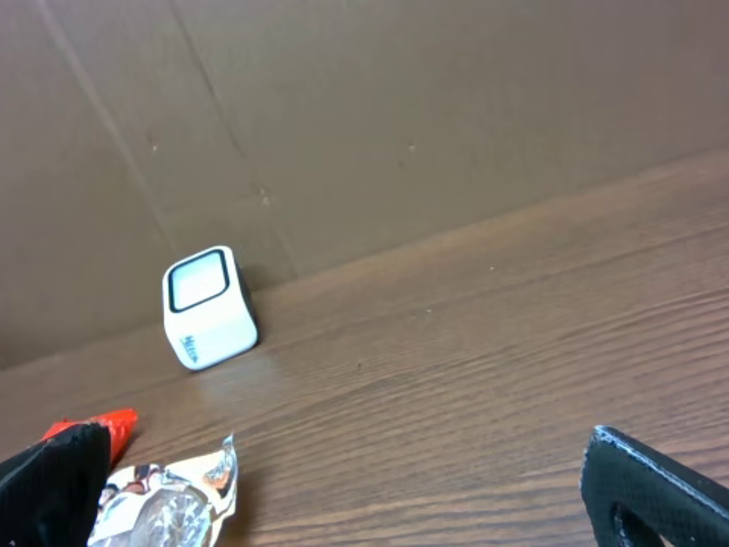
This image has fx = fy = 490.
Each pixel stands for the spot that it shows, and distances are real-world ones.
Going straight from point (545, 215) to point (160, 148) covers 46.6 centimeters.
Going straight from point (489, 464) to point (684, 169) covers 43.1 centimeters.
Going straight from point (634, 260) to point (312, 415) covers 30.6 centimeters.
